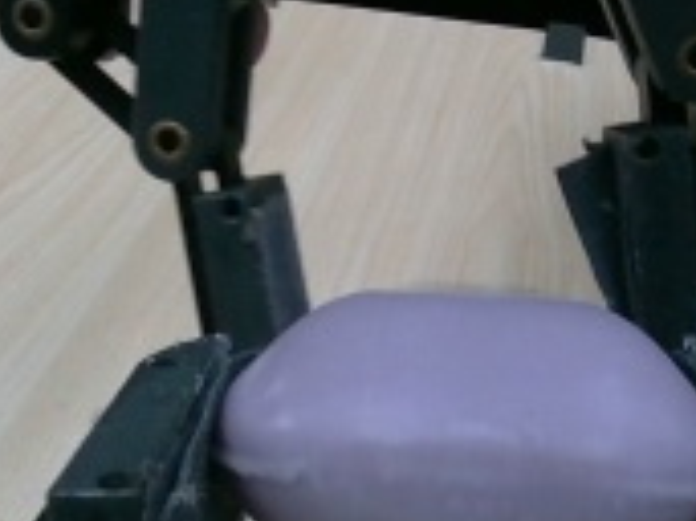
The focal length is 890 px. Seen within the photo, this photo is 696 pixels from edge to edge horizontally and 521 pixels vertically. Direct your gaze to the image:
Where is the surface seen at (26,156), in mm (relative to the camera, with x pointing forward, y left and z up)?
(365, 129, 41)

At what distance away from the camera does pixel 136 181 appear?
1.163 feet

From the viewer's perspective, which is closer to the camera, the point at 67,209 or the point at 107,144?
the point at 67,209

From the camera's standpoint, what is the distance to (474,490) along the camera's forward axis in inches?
2.88

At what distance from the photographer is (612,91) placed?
1.490 feet

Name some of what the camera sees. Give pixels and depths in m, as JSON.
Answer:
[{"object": "purple soap bar", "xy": [470, 445], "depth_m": 0.074}]

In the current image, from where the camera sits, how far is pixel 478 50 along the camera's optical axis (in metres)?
0.49

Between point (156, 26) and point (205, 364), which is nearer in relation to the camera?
point (205, 364)

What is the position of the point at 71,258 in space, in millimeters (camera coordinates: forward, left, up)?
(312, 96, 0)

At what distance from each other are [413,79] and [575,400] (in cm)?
38.9

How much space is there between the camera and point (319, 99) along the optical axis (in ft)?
1.40

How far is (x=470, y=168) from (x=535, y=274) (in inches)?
2.96

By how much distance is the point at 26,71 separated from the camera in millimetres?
428

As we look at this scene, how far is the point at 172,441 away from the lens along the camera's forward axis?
0.08 metres

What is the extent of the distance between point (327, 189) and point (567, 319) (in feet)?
0.92

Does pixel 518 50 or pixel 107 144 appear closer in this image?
pixel 107 144

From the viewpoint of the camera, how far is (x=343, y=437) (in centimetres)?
7.6

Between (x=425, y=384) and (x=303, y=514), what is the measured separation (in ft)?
0.05
